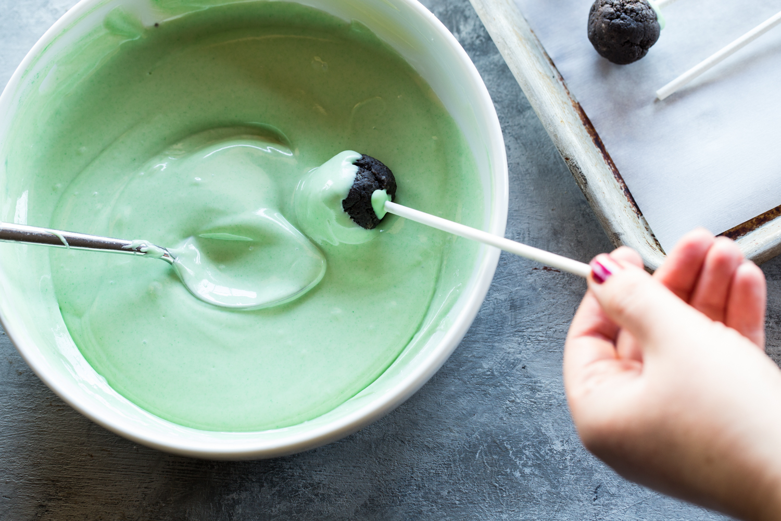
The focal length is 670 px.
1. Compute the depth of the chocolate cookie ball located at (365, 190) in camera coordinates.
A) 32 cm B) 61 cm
A) 32 cm
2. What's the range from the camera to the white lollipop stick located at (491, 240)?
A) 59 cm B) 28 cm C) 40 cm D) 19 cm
B) 28 cm
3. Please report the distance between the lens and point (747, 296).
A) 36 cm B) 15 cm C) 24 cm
C) 24 cm
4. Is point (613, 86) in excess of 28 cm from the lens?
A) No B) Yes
B) Yes
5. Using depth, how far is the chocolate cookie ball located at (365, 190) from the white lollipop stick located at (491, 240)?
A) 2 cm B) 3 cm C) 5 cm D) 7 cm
D) 7 cm
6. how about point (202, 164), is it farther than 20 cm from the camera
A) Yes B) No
A) Yes
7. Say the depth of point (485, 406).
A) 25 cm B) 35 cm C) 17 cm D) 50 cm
B) 35 cm
